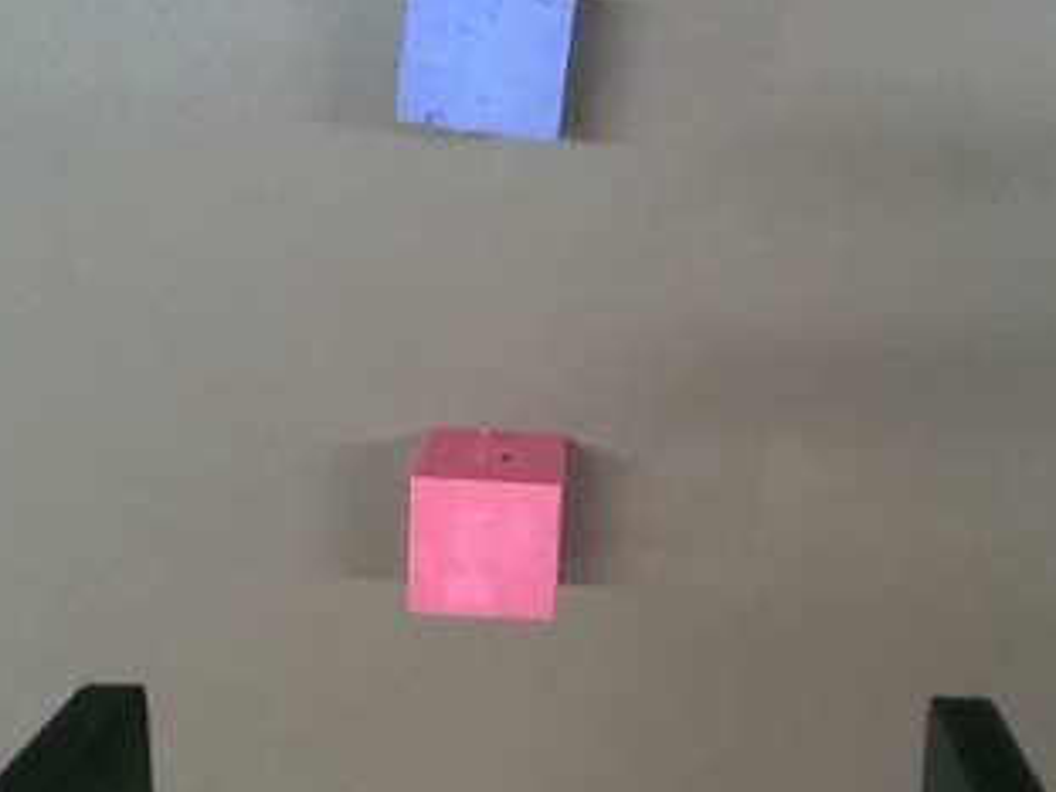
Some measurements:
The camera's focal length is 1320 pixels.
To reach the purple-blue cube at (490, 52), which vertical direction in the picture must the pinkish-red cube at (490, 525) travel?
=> up
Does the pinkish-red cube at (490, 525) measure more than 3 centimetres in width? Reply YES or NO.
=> YES
